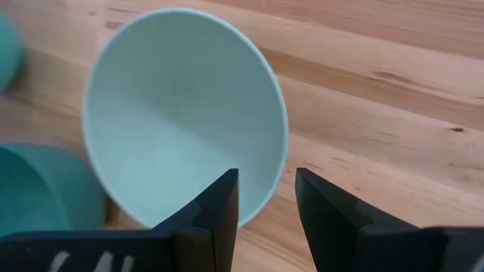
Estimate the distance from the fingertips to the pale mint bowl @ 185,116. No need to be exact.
6 inches.
